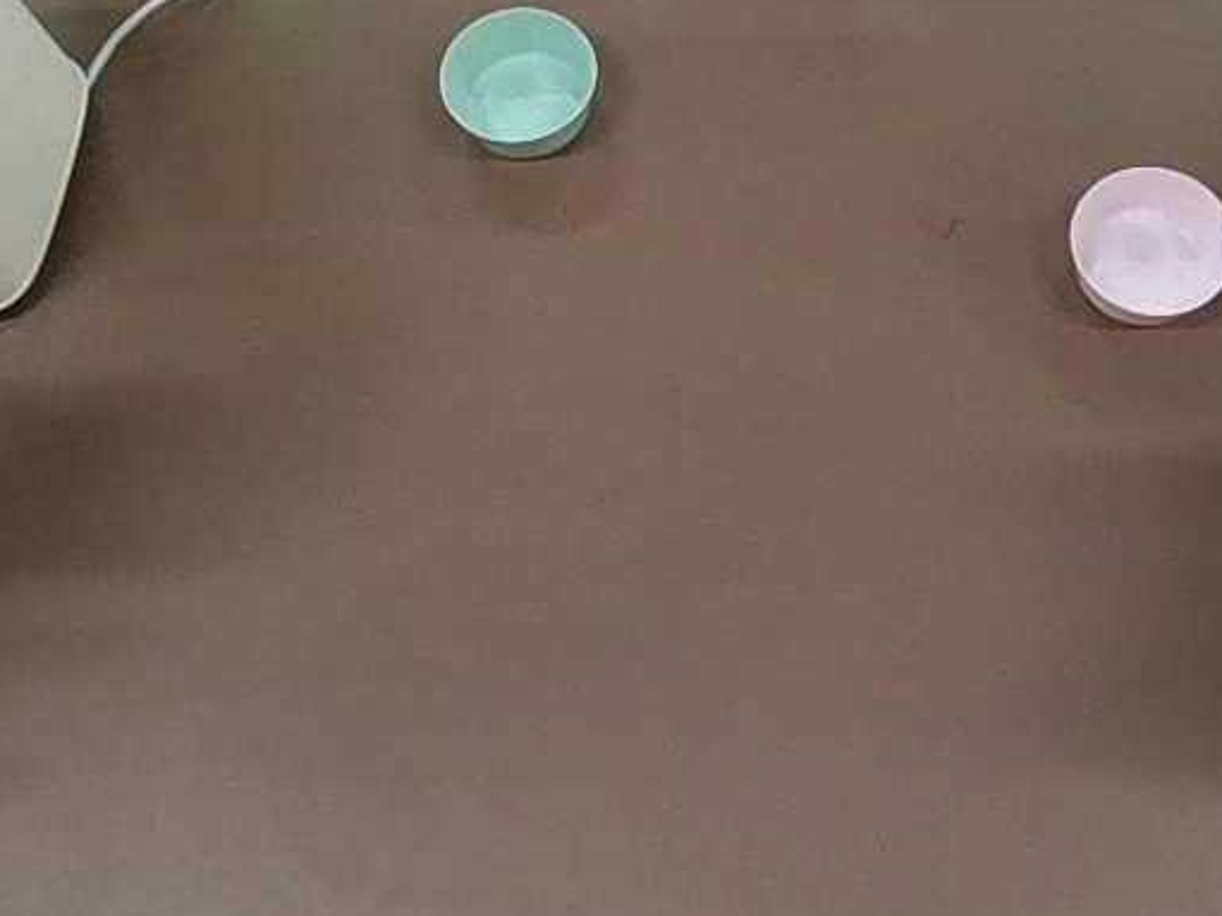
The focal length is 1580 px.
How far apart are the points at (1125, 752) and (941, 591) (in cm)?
16.3
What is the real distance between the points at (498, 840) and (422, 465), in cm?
27.5
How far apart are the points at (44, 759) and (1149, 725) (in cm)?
75.0
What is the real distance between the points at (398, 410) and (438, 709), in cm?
22.6
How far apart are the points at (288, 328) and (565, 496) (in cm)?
25.0
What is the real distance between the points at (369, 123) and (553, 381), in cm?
27.4
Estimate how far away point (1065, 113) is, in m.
1.234
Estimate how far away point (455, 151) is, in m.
1.232
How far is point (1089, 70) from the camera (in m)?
1.246
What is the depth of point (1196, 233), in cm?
117.6
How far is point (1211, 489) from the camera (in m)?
1.120
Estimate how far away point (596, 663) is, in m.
1.090
